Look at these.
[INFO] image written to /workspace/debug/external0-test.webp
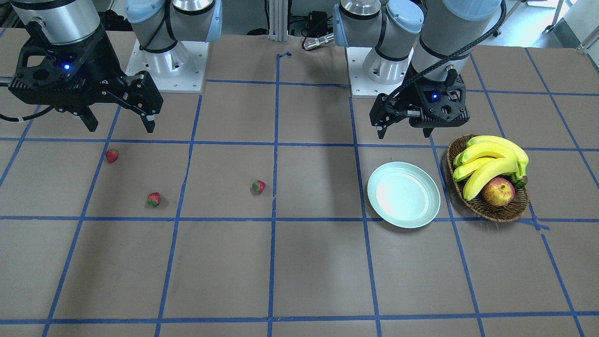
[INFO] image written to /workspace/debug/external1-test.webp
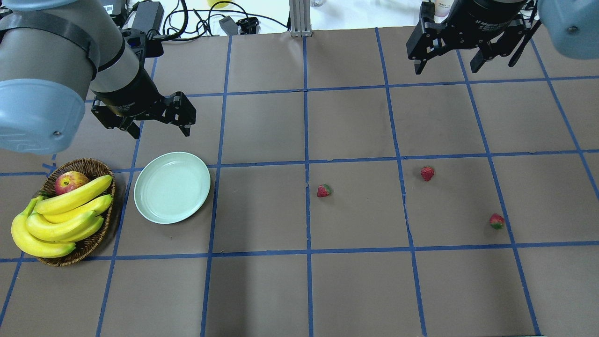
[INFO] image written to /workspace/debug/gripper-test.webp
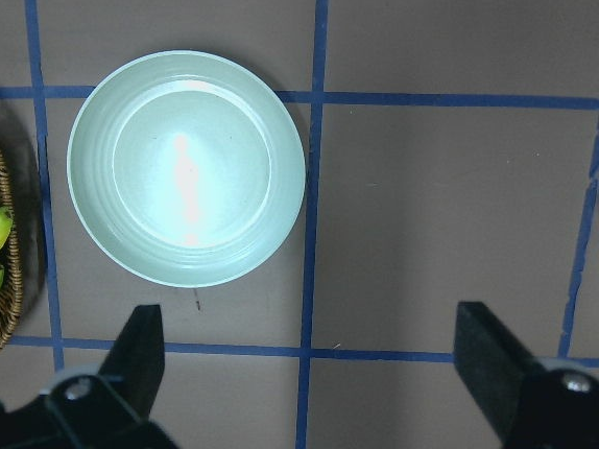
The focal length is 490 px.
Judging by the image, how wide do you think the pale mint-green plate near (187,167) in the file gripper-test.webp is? I'd say 197 mm.
